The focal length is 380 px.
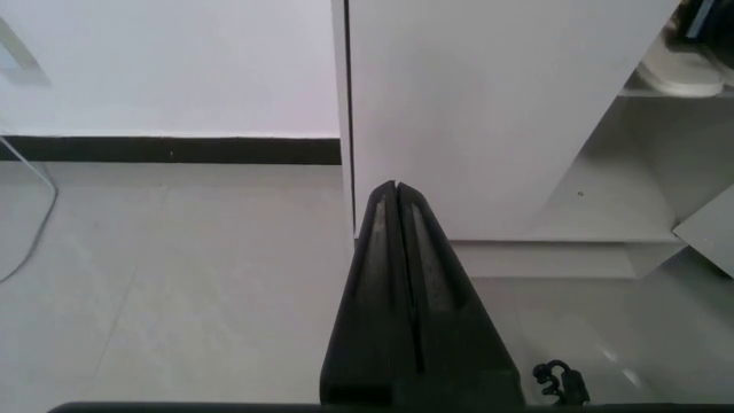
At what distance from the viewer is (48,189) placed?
791 mm

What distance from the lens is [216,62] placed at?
2.145 feet

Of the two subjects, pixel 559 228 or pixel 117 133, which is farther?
pixel 117 133

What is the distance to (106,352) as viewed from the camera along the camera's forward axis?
61.0cm

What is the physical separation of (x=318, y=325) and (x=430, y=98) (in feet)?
1.42

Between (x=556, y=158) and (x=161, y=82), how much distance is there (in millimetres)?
672

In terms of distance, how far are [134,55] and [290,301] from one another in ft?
1.65

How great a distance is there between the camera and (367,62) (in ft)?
1.10

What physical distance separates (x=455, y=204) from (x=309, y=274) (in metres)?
0.32

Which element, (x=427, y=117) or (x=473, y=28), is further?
(x=427, y=117)

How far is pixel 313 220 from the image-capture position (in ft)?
2.48

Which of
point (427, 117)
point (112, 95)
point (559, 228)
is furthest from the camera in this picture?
point (112, 95)

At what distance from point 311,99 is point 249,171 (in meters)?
0.23

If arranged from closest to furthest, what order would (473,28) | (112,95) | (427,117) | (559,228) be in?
(473,28) → (427,117) → (559,228) → (112,95)

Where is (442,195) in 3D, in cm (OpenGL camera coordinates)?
(10.0, 2.2, -48.9)

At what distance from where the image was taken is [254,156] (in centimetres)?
81.8

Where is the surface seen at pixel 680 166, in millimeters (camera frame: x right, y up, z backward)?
(482, 70, -566)

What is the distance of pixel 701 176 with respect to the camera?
1.735 ft

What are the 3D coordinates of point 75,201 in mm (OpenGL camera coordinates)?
(-602, 23, -775)

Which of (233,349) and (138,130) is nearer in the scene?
(233,349)

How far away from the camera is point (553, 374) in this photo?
59.7 cm

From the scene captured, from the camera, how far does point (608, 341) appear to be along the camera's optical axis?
0.64 m

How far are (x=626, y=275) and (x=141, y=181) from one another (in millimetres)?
990
